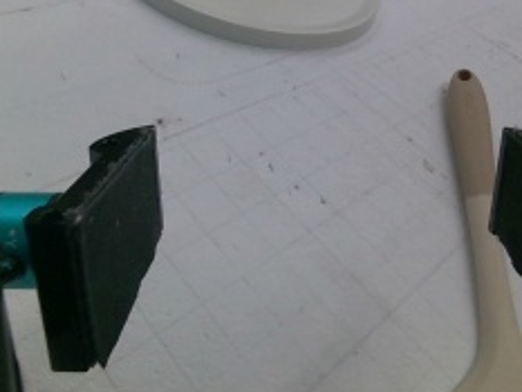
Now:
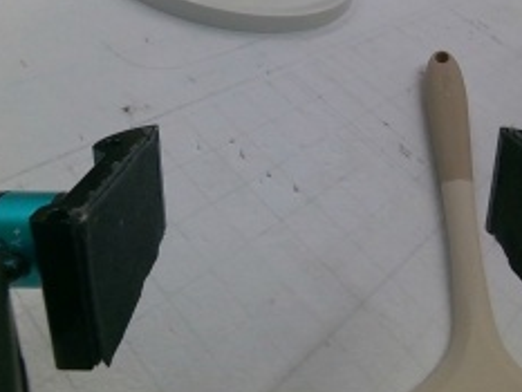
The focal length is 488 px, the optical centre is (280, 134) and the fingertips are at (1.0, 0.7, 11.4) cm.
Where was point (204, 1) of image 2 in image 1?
[233, 18]
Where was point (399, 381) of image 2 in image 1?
out of view
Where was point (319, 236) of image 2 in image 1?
[346, 247]
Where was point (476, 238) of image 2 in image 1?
[500, 253]
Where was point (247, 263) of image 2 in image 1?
[277, 272]
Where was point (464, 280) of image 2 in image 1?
[489, 293]
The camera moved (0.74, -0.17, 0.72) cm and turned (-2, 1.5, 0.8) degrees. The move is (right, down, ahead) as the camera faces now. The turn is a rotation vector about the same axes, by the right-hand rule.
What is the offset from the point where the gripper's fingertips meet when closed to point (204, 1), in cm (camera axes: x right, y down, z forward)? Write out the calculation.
In image 1: (233, 18)
Lens distortion: small
Corrected for the turn = (233, 18) rotated by (2, -1.5, -0.8) degrees = (218, 0)
Parallax in x = 218 − 204 = 14 px
Pixels from centre = 218 − 280 = -62 px
Depth = (focal length × move right − pixels from centre × move ahead) / parallax = (488 × 0.74 − (-62) × 0.72) / 14 = (361.12 − (-44.64)) / 14 = 405.76 / 14 = 29.0 cm
Right of the camera = (x − centre x) × depth / focal length = (204 − 280) × 29.0 / 488 = -4.5 cm
Down from the camera = (y − centre y) × depth / focal length = (1 − 134) × 29.0 / 488 = -7.9 cm
From the fingertips = (right, down, depth) − fingertips = (-4.5, -7.9, 29.0) − (1.0, 0.7, 11.4) = (-5.5, -8.6, 17.6) cm
Between the fingers? no
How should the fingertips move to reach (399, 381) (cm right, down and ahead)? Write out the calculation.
In image 1: out of view, so can't triangulate
Estimated depth ≈ 17.7 cm
Right of the camera ≈ 4.4 cm
Down from the camera ≈ 9.1 cm
From the fingertips = (right, down, depth) − fingertips = (4.4, 9.1, 17.7) − (1.0, 0.7, 11.4) = (3.4, 8.4, 6.3) cm
Between the fingers? no
